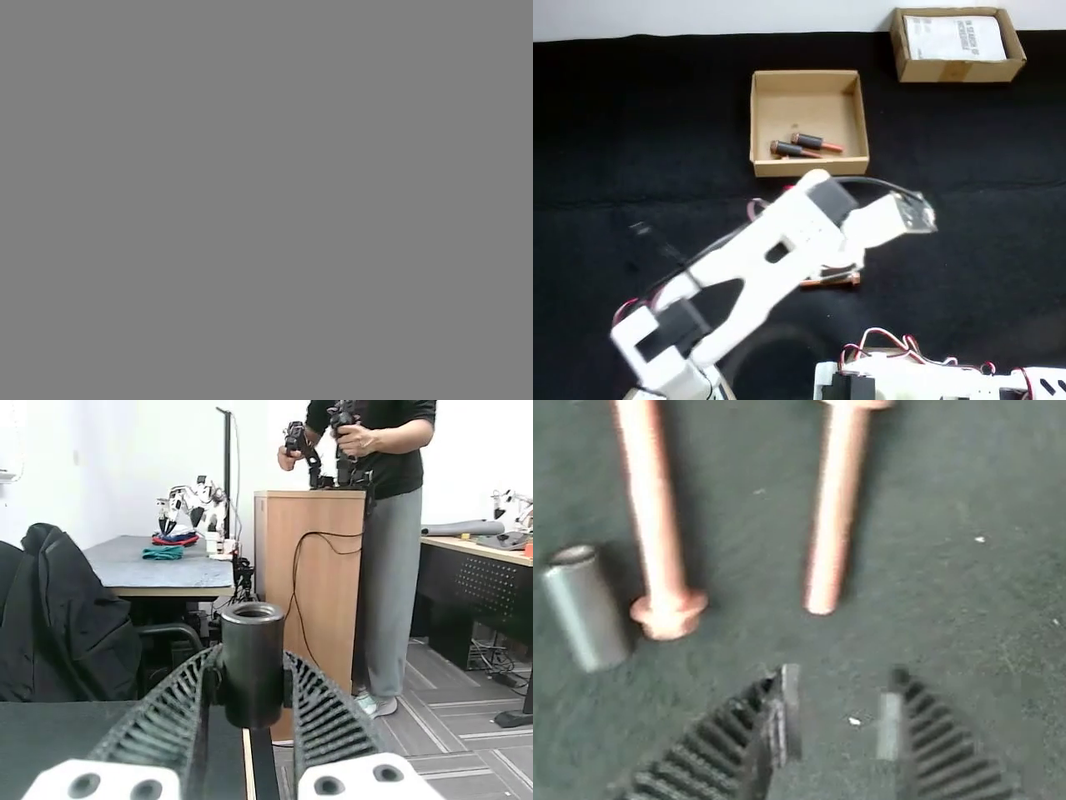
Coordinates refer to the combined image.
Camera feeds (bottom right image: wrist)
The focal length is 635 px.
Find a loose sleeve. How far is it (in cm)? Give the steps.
Location: (588, 610)
Edge pixels: (562, 549), (607, 667)
Size in pixels = sqrt((607 - 562)**2 + (667 - 549)**2) = 126 px
Actual size ~ 3.9 cm
Depth = focal length * actual size / size in pixels = 635 * 3.9 / 126 = 19.7 cm
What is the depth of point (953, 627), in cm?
19.4
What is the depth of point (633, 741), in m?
0.213
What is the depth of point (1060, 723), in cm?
21.1
